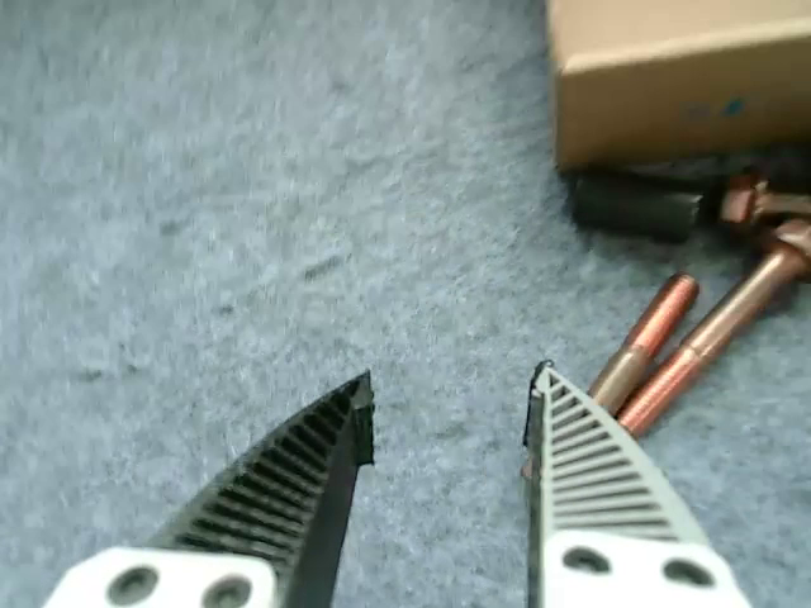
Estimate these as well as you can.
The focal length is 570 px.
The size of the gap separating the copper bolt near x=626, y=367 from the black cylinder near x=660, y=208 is 1 centimetre.
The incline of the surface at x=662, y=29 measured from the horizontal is 8 deg.
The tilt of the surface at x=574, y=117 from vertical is 1 deg.
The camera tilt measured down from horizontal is 69 deg.
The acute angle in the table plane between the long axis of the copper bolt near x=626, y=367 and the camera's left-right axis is 52 deg.
